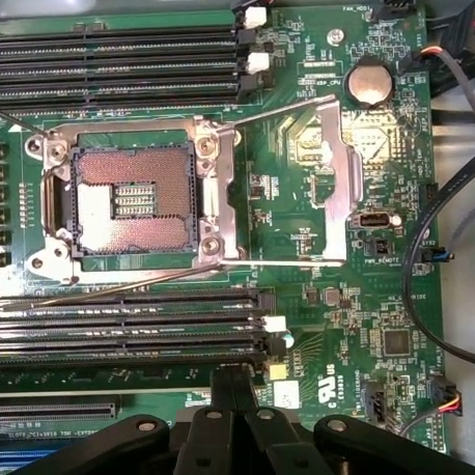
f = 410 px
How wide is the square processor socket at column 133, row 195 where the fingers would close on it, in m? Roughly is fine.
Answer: 0.06
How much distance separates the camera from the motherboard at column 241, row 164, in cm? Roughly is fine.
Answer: 20
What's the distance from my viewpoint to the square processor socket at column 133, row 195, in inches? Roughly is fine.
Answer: 8
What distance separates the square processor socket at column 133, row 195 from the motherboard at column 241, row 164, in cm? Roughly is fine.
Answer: 5
